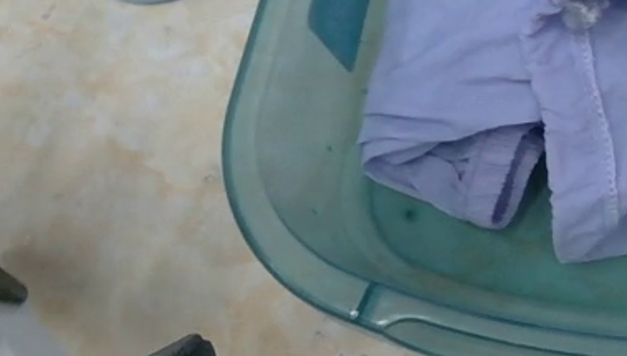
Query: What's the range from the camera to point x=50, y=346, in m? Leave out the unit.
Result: 0.300
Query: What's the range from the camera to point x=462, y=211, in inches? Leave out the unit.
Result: 12.5
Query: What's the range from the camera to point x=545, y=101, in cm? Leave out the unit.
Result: 27.2
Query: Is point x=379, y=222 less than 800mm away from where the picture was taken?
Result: yes
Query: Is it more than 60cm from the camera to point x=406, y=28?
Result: no
